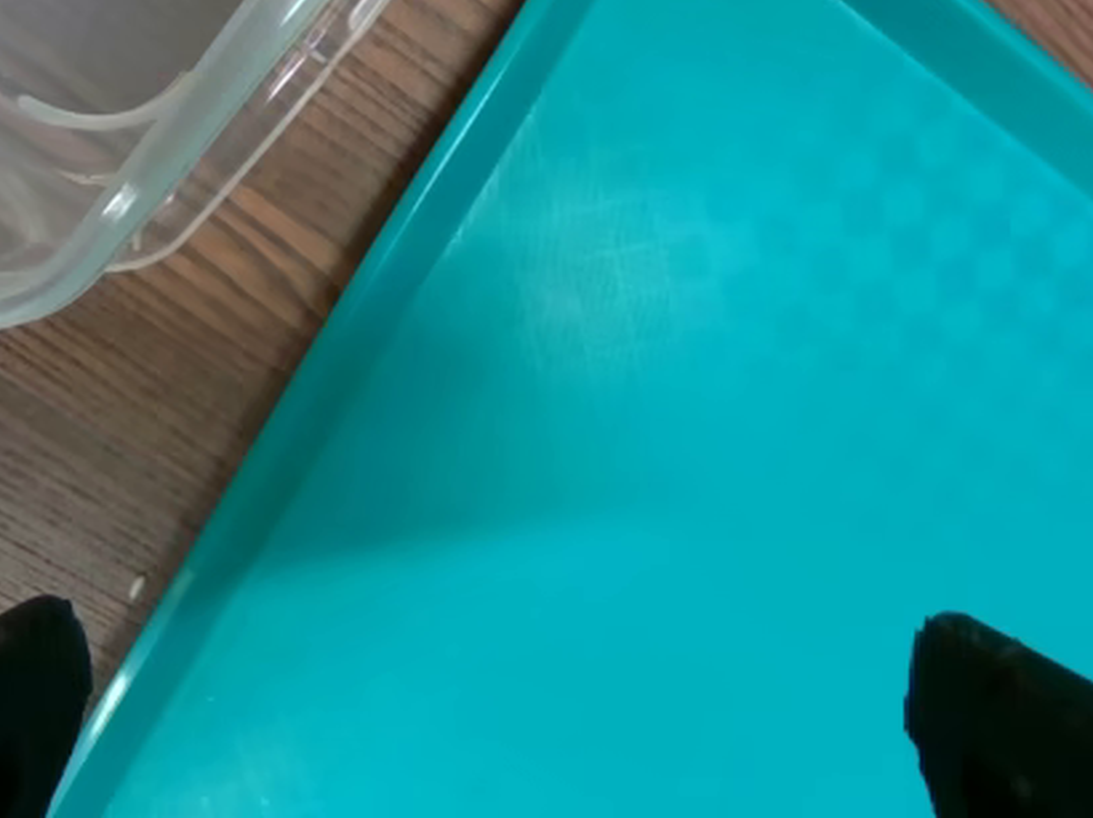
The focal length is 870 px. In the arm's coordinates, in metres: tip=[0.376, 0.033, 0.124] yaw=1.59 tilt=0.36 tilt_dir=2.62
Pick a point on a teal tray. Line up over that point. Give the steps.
Teal tray: at (814, 355)
Where the gripper would land: (402, 401)
Error right in the image: about 0.112 m
Error up in the image: about 0.010 m
Image right, in the arm's axes = (cos(yaw), sin(yaw)) = (cos(1.59), sin(1.59)) = (-0.019, 1.000)
Image up, in the arm's axes = (-sin(yaw), cos(yaw)) = (-1.000, -0.019)
Move = error right * image right + error up * image up = 0.112 * (-0.019, 1.000) + 0.010 * (-1.000, -0.019) = (-0.012, 0.112) m
New position = tip + move = (0.376, 0.033) + (-0.012, 0.112) = (0.364, 0.145) m
Length of the move = sqrt((-0.012)^2 + 0.112^2) = 0.113 m
Lined up to begin with (within 0.02 m)? 0.113 >= 0.02, so no
